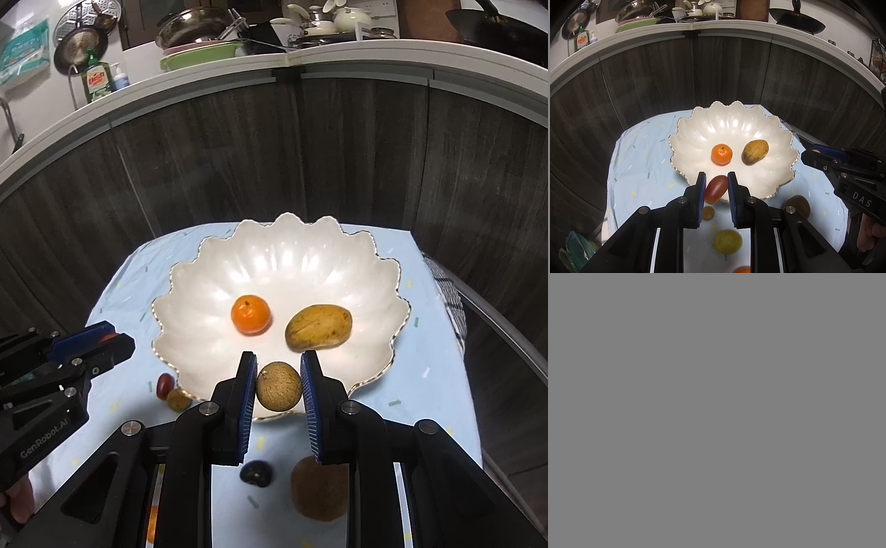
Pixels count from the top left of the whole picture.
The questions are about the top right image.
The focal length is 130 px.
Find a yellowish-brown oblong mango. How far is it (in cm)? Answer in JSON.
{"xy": [756, 151], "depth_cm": 27.9}
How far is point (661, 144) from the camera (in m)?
0.329
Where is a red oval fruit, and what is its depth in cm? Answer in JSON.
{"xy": [715, 189], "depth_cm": 10.5}
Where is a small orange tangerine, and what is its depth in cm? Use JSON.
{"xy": [722, 153], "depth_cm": 27.1}
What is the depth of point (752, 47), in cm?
37.5
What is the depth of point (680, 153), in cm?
26.6
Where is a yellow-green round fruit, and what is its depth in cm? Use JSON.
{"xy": [727, 241], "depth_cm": 15.2}
